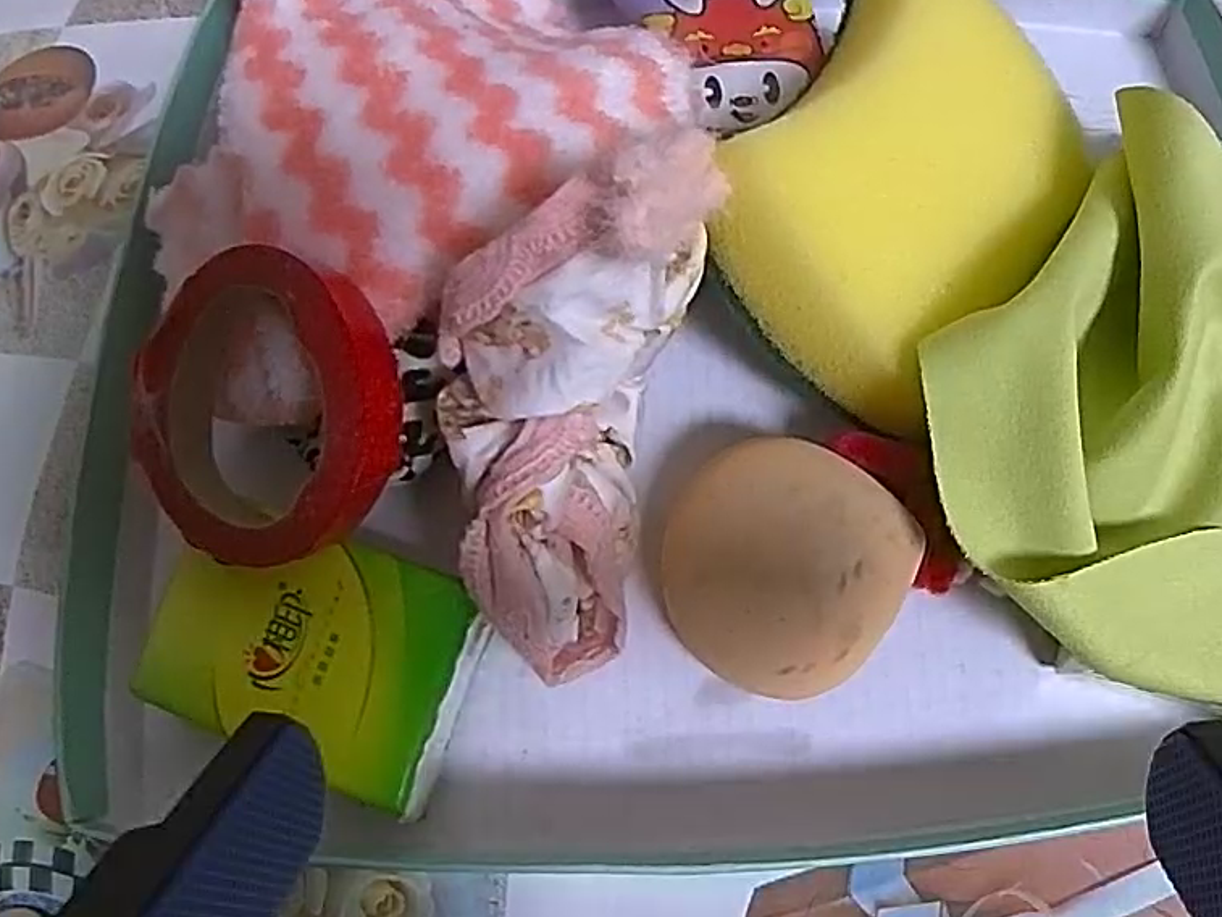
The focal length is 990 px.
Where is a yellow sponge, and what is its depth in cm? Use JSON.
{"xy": [903, 183], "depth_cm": 18.7}
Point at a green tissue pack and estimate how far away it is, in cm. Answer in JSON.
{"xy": [304, 651], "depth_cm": 17.1}
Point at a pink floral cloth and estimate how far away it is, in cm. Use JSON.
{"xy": [546, 409], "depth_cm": 16.8}
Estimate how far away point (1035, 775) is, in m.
0.196
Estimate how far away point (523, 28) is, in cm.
22.7
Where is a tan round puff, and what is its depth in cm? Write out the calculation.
Location: (782, 570)
Endpoints: (664, 498), (887, 632)
Apparent size = √((887 - 664)² + (632 - 498)²) = 260 px
True size ≈ 5.0 cm
Distance = focal length × true size / apparent size = 990 × 5.0 / 260 = 19.0 cm
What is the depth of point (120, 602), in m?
0.184
